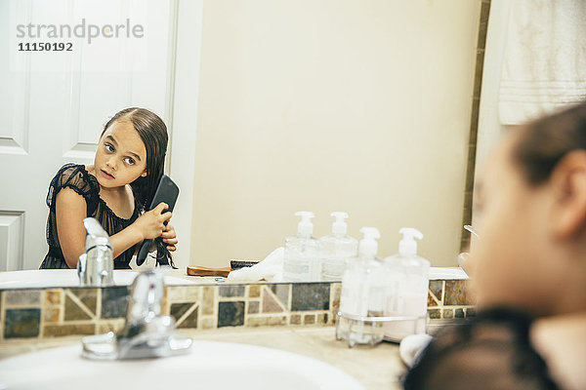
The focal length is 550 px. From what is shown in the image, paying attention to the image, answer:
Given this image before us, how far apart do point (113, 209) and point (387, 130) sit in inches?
24.1

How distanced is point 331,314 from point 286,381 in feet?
0.95

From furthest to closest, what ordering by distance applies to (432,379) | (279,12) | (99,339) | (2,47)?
(279,12) > (2,47) > (99,339) > (432,379)

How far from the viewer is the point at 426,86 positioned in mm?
1267

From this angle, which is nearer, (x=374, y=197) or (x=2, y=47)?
(x=2, y=47)

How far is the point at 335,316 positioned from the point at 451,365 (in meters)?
0.68

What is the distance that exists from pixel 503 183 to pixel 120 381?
1.95ft

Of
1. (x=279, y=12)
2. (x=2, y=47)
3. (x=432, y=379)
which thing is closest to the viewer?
(x=432, y=379)

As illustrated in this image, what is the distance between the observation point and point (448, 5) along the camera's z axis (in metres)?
1.27

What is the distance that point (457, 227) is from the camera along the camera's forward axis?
4.24 feet

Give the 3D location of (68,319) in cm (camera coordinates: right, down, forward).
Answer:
(-37, 20, 90)

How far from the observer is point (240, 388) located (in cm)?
82

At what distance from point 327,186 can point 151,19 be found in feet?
1.63

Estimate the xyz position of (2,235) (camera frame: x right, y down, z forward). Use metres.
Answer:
(-0.53, 0.07, 1.01)

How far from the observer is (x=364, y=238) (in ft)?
3.45

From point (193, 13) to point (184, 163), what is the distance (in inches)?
11.8

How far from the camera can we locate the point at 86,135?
102cm

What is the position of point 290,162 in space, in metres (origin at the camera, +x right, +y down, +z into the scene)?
(-0.01, -0.07, 1.19)

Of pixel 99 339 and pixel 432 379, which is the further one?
pixel 99 339

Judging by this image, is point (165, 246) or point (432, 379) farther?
point (165, 246)

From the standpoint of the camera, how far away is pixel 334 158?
122 cm

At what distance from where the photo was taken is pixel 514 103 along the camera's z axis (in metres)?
1.30

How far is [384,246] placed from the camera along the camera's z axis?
1.16 metres
